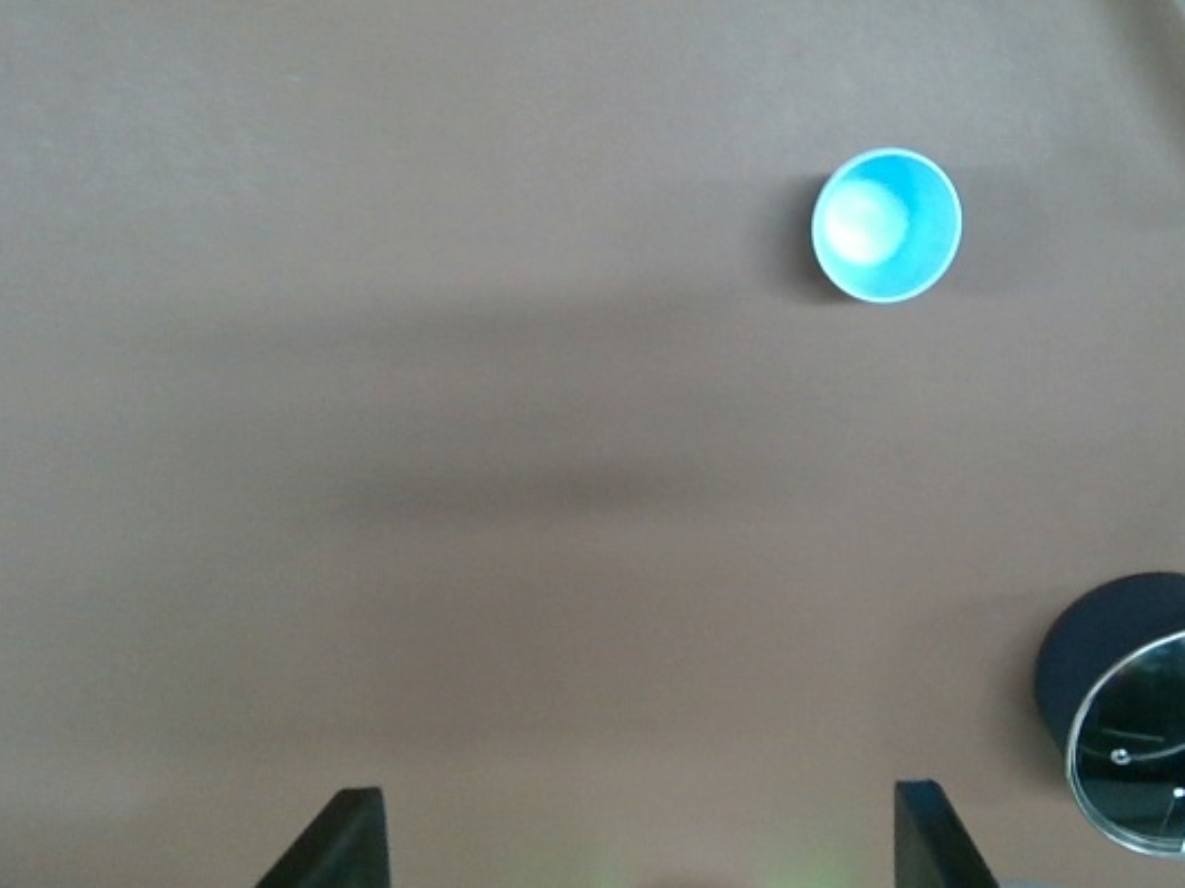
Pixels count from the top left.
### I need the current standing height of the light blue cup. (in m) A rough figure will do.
0.05

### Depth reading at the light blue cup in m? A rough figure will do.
0.52

